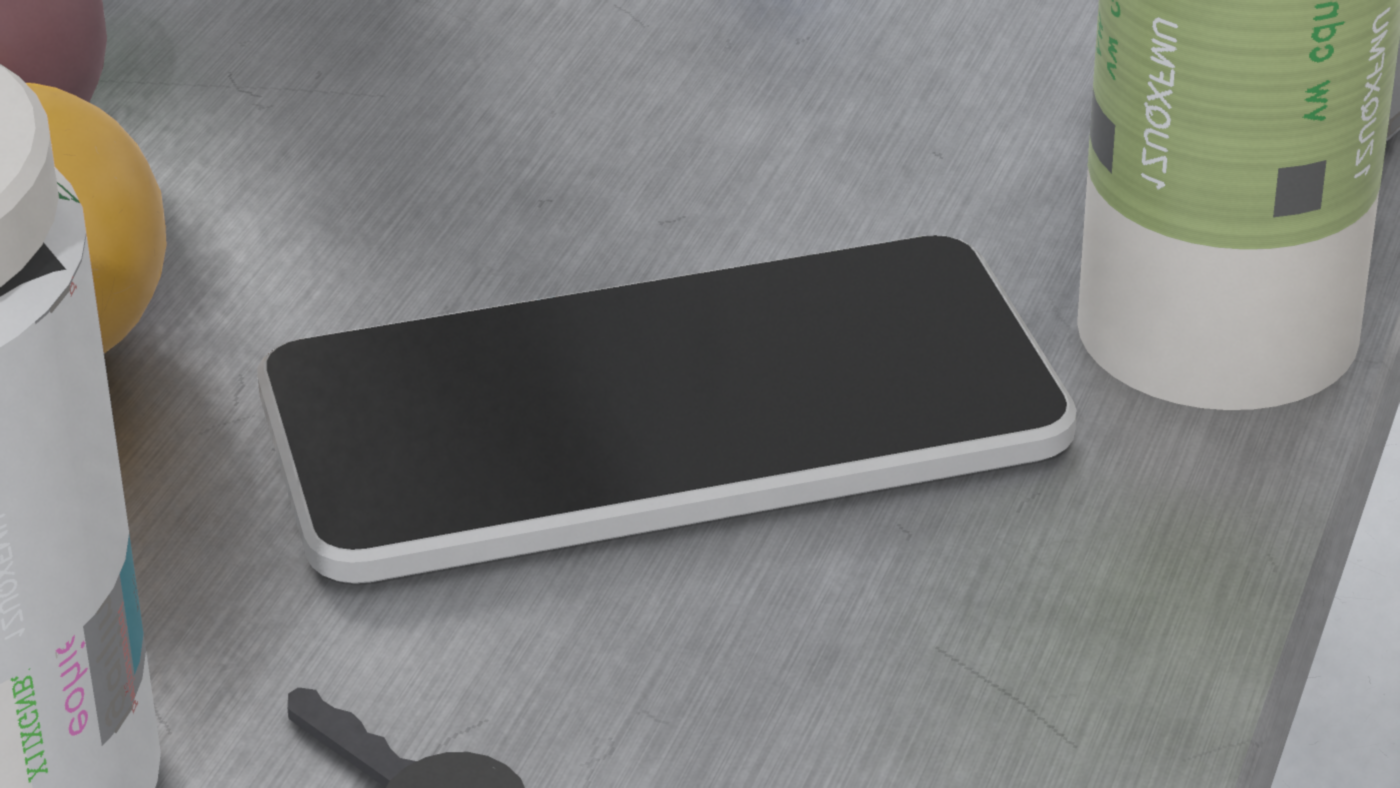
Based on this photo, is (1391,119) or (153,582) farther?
(1391,119)

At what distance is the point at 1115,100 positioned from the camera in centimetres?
66.6

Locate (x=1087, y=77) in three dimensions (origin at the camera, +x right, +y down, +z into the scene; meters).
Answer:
(0.093, -0.076, 0.798)

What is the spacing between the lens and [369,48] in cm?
81.3

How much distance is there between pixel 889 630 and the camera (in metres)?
0.634

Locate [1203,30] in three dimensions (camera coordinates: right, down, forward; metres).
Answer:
(0.097, -0.070, 0.640)

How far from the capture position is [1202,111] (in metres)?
0.650

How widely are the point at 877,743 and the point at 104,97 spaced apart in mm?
290

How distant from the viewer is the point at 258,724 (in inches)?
24.19

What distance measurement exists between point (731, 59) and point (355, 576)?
0.214 metres

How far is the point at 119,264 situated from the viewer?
2.221 feet

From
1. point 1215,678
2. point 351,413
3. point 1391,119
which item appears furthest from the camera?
point 1391,119

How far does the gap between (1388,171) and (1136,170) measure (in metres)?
0.119

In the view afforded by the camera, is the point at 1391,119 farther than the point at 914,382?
Yes

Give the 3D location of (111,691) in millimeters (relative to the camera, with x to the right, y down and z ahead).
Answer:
(-100, 50, 564)

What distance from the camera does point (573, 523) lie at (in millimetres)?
651

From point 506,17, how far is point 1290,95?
0.245m

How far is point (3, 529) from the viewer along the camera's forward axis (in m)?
0.524

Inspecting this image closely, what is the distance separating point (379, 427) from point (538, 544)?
4.6 centimetres

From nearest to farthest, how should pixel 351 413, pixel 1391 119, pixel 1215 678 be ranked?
1. pixel 1215 678
2. pixel 351 413
3. pixel 1391 119

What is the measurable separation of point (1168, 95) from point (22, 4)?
25.3cm

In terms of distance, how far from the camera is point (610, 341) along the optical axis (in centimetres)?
69.8
